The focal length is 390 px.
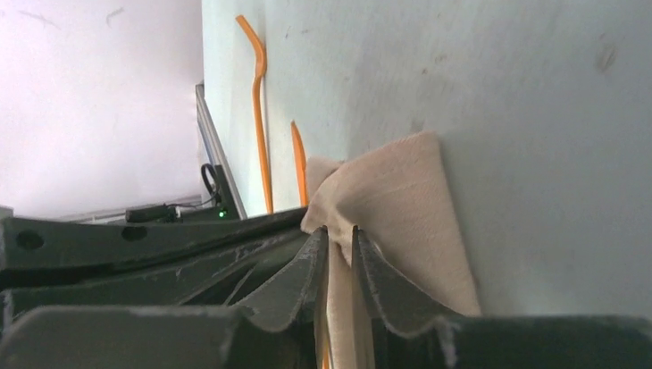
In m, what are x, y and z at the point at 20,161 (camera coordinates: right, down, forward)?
(-0.529, -0.040, 0.685)

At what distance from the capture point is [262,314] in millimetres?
71

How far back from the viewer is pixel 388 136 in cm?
16.7

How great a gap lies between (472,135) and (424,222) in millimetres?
32

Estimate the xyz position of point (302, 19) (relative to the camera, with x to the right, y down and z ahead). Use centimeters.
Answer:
(-1.4, -10.1, 23.6)

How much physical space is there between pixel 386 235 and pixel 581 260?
59mm

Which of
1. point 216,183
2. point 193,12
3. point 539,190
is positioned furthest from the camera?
point 193,12

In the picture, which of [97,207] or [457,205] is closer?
[457,205]

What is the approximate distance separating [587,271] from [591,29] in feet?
0.191

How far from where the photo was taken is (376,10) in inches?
6.42

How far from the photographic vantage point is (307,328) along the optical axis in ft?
0.206

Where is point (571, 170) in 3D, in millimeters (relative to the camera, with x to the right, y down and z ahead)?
(62, -4, 94)

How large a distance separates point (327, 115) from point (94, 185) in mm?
716

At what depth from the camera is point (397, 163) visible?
12.9 centimetres

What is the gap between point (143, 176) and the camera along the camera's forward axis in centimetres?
80.0

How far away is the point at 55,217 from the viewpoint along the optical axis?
78.7cm

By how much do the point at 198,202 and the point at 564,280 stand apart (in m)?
0.880

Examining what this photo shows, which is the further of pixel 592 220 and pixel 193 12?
pixel 193 12

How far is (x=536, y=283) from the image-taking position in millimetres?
108

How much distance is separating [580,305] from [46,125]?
2.583 feet

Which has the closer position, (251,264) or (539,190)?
(539,190)

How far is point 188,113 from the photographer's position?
74.5 cm

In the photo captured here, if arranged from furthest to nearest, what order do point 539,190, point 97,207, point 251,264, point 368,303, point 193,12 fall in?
point 97,207 > point 193,12 > point 251,264 > point 539,190 > point 368,303
